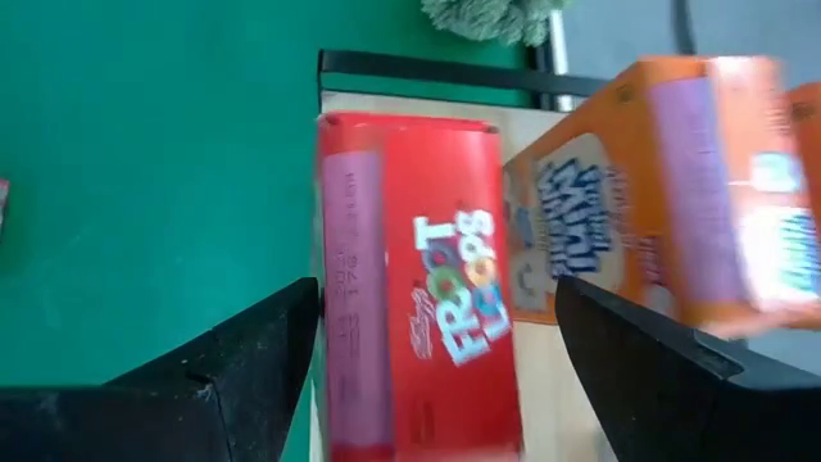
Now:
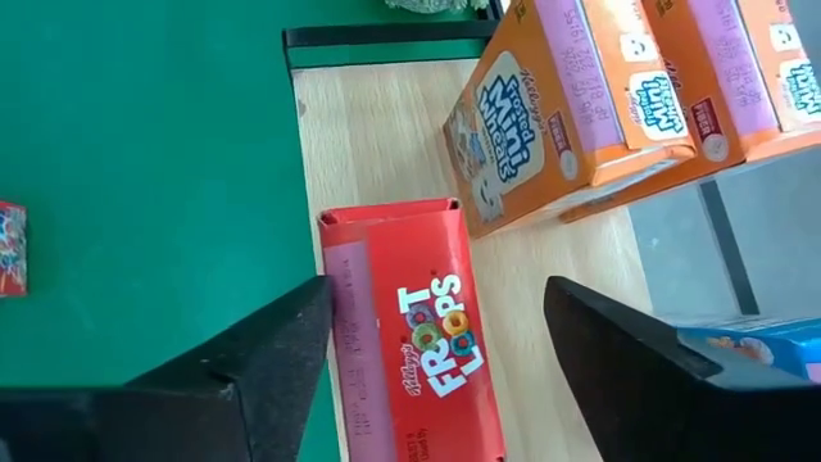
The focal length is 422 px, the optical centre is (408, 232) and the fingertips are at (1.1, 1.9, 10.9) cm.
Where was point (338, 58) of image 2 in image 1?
[374, 85]
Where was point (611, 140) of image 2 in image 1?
[726, 290]
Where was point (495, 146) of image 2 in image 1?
[550, 236]
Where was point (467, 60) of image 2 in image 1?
[518, 111]
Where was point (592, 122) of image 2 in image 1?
[705, 262]
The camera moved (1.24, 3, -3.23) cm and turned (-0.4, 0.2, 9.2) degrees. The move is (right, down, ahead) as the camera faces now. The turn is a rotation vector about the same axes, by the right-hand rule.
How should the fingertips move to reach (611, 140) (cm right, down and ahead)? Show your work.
Same point in image 1: (726, 290)
Lens distortion: small
With the camera's turn undone = (726, 290) rotated by (0.4, -0.2, -9.2) degrees = (728, 236)
Shift in x = 728 - 611 = 117 px
Pixels from centre = 728 - 408 = 320 px
Depth = (focal length * move right - pixels from centre * move ahead) / shift = (422 * 1.24 - 320 * (-3.23)) / 117 = (523.28 - (-1033.6)) / 117 = 1556.88 / 117 = 13.3 cm
Right of the camera = (x - centre x) * depth / focal length = (611 - 408) * 13.3 / 422 = 6.4 cm
Down from the camera = (y - centre y) * depth / focal length = (140 - 232) * 13.3 / 422 = -2.9 cm
From the fingertips = (right, down, depth) - fingertips = (6.4, -2.9, 13.3) - (1.1, 1.9, 10.9) = (5.3, -4.8, 2.4) cm
Between the fingers? no
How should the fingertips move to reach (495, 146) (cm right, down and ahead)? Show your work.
Same point in image 1: (550, 236)
Lens distortion: small
With the camera's turn undone = (550, 236) rotated by (0.4, -0.2, -9.2) degrees = (547, 210)
Shift in y = 210 - 146 = 64 px
Pixels from centre = 210 - 232 = -22 px
Depth = (focal length * move down - pixels from centre * move ahead) / shift = (422 * 3 - (-22) * (-3.23)) / 64 = (1266 - 71.06) / 64 = 1194.94 / 64 = 18.7 cm
Right of the camera = (x - centre x) * depth / focal length = (495 - 408) * 18.7 / 422 = 3.9 cm
Down from the camera = (y - centre y) * depth / focal length = (146 - 232) * 18.7 / 422 = -3.8 cm
From the fingertips = (right, down, depth) - fingertips = (3.9, -3.8, 18.7) - (1.1, 1.9, 10.9) = (2.8, -5.7, 7.8) cm
Between the fingers? no
